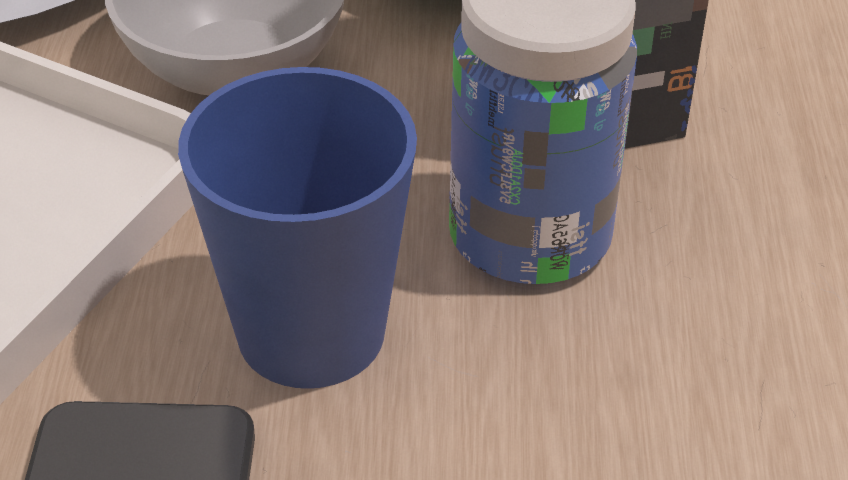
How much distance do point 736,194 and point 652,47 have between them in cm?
6.7

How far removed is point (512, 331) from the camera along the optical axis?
20.25 inches

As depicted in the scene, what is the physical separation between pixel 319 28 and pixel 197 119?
5.10 inches

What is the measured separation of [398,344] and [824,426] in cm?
14.6

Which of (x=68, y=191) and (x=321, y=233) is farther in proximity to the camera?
(x=68, y=191)

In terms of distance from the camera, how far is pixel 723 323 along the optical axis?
0.52 m

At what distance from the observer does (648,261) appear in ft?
1.77

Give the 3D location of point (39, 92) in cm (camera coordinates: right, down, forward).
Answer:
(-15.8, -6.0, 60.1)

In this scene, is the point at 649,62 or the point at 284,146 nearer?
the point at 284,146

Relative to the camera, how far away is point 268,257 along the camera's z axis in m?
0.44

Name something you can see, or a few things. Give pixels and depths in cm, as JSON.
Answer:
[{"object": "bowl", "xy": [222, 37], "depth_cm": 63.0}, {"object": "cup", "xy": [302, 264], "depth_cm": 44.2}]

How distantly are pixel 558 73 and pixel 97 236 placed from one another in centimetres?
19.0

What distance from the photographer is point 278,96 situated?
0.48m

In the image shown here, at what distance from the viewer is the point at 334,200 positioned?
0.51m

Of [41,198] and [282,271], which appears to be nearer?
[282,271]

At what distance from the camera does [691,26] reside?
21.64 inches

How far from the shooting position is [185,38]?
629 millimetres

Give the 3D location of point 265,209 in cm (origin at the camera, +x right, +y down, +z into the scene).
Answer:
(-5.4, -1.0, 50.3)
